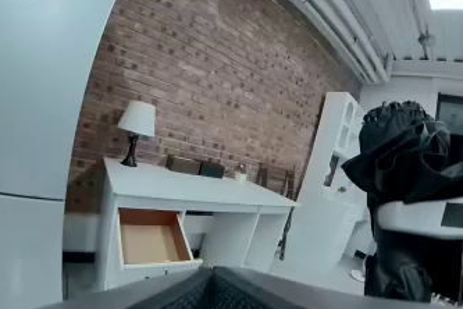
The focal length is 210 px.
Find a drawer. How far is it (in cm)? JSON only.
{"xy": [155, 248], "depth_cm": 88.4}
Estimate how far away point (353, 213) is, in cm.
207.1
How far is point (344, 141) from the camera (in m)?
2.21
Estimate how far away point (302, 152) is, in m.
2.32
